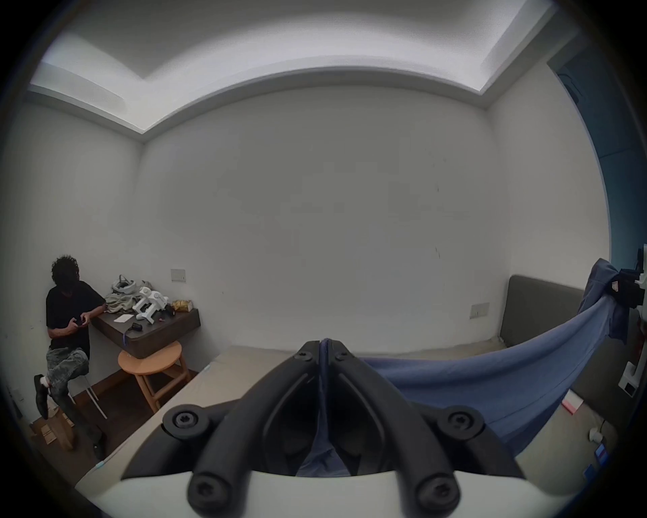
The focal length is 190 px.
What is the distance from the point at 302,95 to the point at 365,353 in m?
1.800

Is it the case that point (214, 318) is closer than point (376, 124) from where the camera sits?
No

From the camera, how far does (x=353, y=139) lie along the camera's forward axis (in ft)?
3.346

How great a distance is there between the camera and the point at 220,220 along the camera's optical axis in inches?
44.40

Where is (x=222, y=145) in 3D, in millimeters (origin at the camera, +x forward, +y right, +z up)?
(1095, -726, 825)

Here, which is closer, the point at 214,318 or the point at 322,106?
the point at 322,106

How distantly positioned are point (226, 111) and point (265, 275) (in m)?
1.320

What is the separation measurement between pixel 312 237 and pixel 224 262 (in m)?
0.604

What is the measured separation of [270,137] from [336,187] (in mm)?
574

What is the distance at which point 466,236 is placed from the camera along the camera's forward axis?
0.994 m

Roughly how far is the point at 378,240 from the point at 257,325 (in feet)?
3.032

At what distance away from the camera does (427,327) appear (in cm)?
105.7

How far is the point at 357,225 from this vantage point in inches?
41.56

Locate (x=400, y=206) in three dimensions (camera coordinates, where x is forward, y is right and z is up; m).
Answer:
(1.026, 0.440, 0.308)

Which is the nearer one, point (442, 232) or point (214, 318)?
point (442, 232)

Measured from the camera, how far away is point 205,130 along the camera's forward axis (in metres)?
1.100

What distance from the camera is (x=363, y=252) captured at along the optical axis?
1063 millimetres

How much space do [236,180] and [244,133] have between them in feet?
1.193

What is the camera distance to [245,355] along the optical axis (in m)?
1.072

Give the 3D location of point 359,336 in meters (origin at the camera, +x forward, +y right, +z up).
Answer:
(1.099, 0.216, -0.465)

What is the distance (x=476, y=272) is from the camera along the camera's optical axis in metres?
1.001
